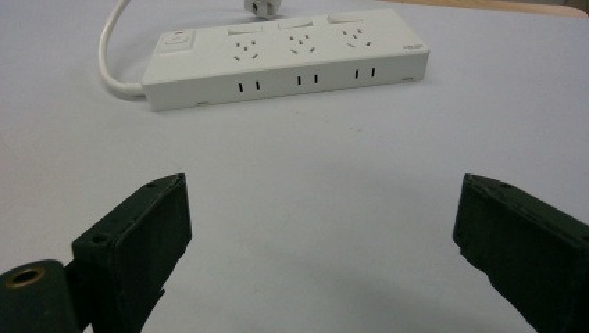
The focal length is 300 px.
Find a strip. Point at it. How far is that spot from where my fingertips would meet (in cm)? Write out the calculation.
Where the fingertips would meet: pixel (317, 183), depth ≈ 11.2 cm
Strip: pixel (285, 57), depth ≈ 22.5 cm
Ahead = object depth - fingertip depth = 22.5 - 11.2 = 11.3 cm
Right of the fingertips ≈ -1.5 cm
Down from the fingertips ≈ -8.8 cm
Straight-line distance = √(ahead² + right² + down²) = √(11.3² + (-1.5)² + (-8.8)²) = 14.4 cm
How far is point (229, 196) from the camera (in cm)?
17.0
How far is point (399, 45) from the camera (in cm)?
22.9
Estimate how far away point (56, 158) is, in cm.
20.0
